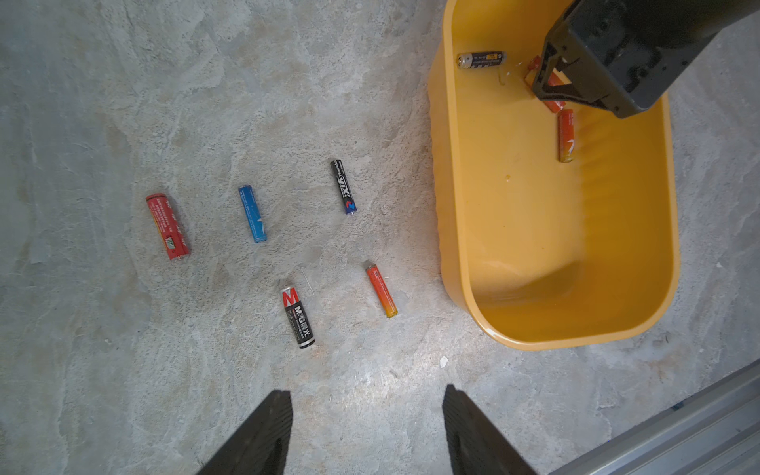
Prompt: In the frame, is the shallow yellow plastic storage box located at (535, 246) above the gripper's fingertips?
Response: yes

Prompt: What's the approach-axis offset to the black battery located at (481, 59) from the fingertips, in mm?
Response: 211

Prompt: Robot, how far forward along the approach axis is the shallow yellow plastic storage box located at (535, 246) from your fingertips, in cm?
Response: 15.2

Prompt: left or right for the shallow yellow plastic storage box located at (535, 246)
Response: right

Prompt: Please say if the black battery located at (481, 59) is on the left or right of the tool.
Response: right

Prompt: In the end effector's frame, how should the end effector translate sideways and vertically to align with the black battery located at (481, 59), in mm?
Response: right: 95, then up: 119

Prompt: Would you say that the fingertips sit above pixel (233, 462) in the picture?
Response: yes

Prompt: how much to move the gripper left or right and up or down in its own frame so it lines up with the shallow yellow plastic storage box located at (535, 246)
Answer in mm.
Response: right: 149, then down: 21

